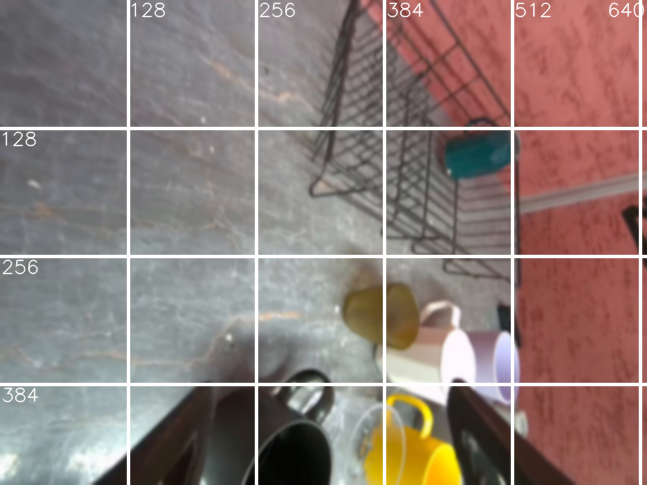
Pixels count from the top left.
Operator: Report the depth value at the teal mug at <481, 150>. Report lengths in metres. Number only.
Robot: 0.500
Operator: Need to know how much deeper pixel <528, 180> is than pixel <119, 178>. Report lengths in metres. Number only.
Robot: 0.570
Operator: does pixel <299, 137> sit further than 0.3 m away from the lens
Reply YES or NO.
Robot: YES
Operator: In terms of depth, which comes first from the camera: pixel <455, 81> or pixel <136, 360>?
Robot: pixel <136, 360>
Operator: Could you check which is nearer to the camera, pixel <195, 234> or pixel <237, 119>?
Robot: pixel <195, 234>
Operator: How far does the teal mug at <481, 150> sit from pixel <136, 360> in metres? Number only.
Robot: 0.582
